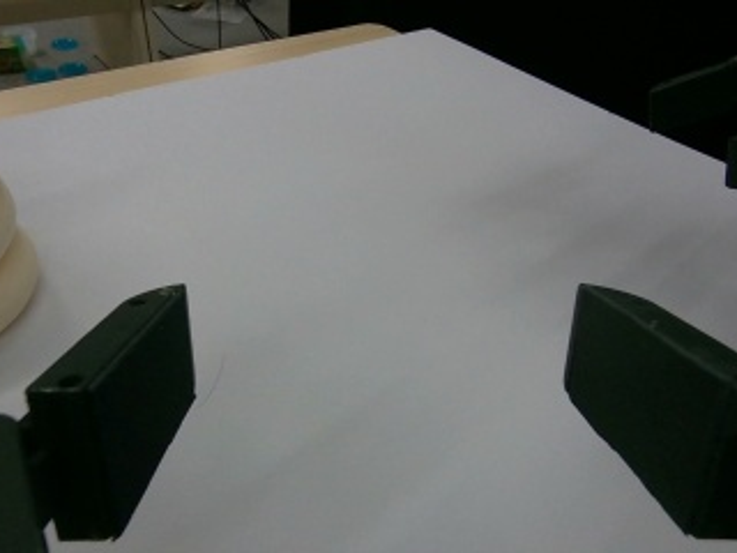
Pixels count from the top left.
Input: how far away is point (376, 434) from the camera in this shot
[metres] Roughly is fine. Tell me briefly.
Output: Point (376, 434) is at a depth of 0.23 m.
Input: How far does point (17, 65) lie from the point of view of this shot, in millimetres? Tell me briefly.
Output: In camera coordinates, point (17, 65) has a depth of 1792 mm.
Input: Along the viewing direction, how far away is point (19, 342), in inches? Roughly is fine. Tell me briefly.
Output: From the viewpoint of this photo, point (19, 342) is 9 in away.
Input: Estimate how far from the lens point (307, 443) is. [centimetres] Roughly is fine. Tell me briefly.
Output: The camera sees point (307, 443) at a depth of 22 cm.
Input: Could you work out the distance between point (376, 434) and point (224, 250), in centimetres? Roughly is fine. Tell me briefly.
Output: The straight-line distance between point (376, 434) and point (224, 250) is 15 cm.
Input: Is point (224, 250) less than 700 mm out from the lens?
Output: yes
